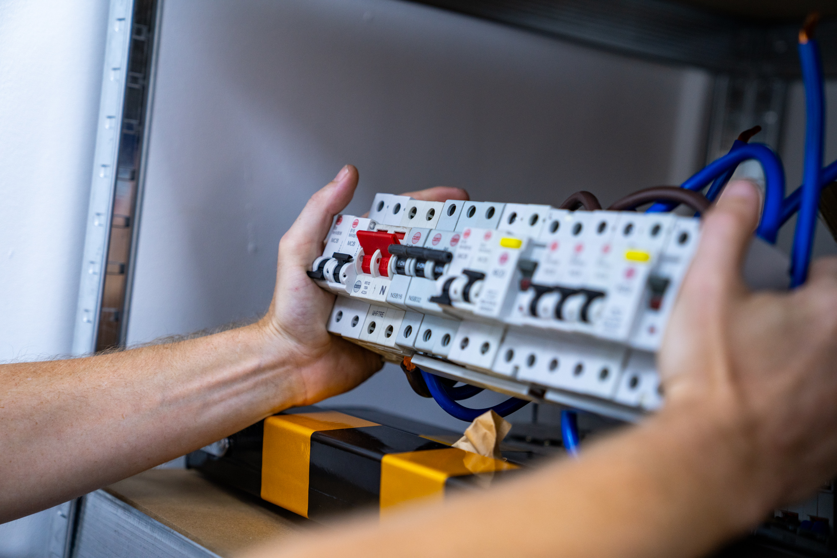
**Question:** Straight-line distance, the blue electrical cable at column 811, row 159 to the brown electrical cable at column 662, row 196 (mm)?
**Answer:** 111

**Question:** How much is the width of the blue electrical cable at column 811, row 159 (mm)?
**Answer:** 10

